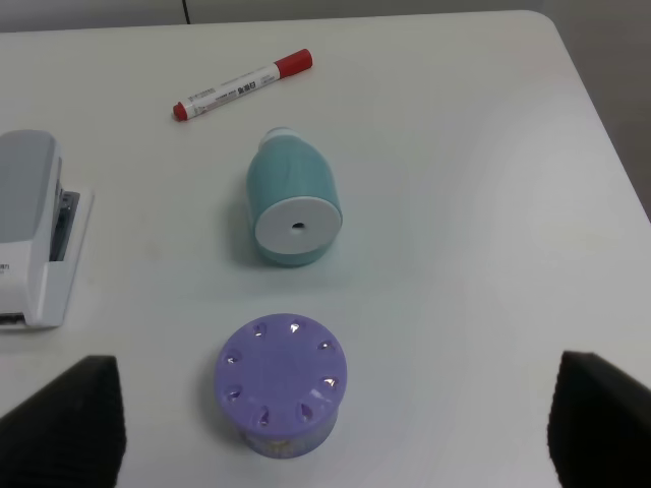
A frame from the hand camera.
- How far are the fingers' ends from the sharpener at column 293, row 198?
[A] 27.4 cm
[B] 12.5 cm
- [A] 27.4 cm
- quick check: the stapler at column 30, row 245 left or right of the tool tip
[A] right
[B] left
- [B] left
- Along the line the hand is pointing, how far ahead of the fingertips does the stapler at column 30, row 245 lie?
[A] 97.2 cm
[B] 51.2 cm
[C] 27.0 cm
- [C] 27.0 cm
